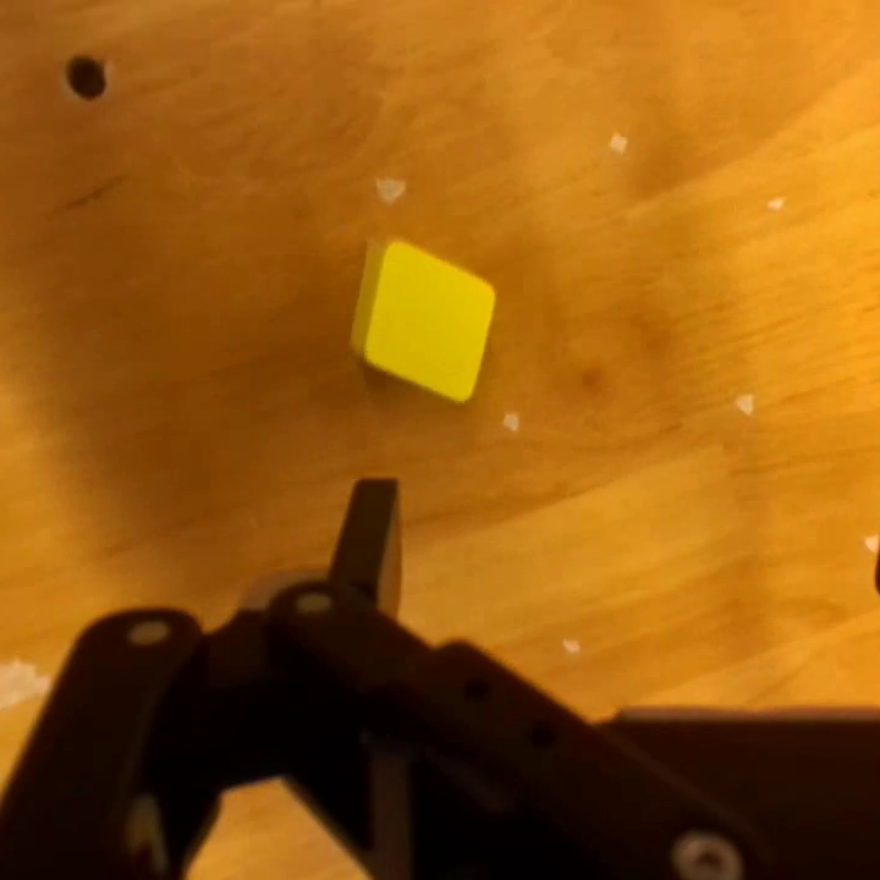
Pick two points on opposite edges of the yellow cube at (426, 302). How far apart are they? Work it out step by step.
Actual size ≈ 2.9 cm
Edge pixels: (396, 377), (444, 261)
Size in pixels = √((444 − 396)² + (377 − 261)²) = 126 px
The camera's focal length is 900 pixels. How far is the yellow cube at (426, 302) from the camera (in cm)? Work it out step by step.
Depth = focal length × actual size ÷ size in pixels = 900 × 2.9 ÷ 126 = 20.7 cm
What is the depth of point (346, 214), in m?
0.226
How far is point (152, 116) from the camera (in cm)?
21.2
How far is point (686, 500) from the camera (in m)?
0.264
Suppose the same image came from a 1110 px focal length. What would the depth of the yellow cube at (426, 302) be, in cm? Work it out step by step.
Depth = focal length × actual size ÷ size in pixels = 1110 × 2.9 ÷ 126 = 25.5 cm
